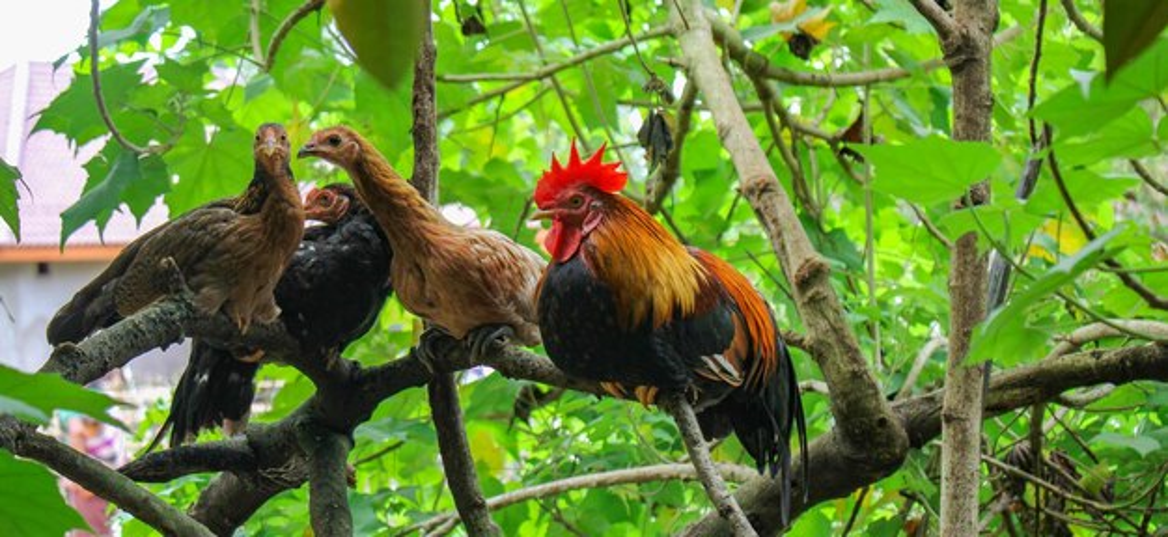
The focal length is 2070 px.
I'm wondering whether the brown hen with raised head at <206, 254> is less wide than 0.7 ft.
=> Yes
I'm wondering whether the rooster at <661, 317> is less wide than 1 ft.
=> Yes
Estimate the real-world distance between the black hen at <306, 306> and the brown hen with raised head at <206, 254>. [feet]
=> Roughly 0.5 ft
